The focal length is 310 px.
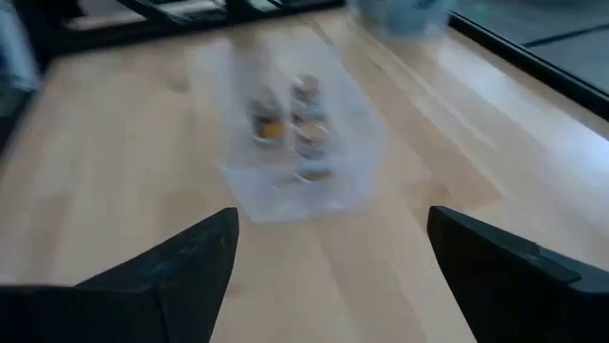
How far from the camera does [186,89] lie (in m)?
0.465

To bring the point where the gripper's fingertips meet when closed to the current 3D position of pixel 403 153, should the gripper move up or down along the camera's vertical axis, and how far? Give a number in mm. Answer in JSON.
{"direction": "up", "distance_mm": 38}

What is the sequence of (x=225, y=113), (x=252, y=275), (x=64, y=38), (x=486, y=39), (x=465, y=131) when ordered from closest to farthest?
(x=252, y=275) < (x=465, y=131) < (x=225, y=113) < (x=486, y=39) < (x=64, y=38)

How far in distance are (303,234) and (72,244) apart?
0.214 m

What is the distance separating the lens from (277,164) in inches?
13.65

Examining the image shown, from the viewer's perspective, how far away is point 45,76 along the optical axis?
20.27 inches

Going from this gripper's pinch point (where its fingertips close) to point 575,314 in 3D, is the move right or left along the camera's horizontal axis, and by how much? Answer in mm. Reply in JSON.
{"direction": "right", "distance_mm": 40}

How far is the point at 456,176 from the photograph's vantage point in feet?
1.060

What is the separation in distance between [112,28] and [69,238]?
47.5cm

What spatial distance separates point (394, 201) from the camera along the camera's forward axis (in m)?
0.305

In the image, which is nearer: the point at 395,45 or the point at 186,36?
the point at 395,45

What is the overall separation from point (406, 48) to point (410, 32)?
3.9 centimetres

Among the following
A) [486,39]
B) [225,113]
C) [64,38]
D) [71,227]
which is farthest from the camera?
[64,38]

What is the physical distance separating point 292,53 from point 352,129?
22.2 centimetres

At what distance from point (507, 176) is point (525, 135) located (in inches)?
3.19

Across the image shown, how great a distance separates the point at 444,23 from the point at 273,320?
1.857 feet

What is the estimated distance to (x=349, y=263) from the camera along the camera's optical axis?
10.32 inches

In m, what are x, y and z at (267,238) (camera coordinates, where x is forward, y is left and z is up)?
(0.281, 0.032, -0.061)

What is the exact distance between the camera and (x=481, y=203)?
29.9cm

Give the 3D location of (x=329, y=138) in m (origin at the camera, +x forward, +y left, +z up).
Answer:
(0.372, -0.032, 0.039)

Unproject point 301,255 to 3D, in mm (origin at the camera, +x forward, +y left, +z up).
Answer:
(269, 2, -74)

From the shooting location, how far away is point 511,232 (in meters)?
0.276

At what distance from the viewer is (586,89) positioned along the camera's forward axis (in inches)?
15.38

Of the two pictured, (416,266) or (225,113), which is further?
(225,113)

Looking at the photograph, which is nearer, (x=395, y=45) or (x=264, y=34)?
(x=395, y=45)

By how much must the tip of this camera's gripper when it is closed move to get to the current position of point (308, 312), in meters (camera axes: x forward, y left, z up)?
(0.126, 0.006, -0.090)

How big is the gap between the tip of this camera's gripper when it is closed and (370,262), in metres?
0.170
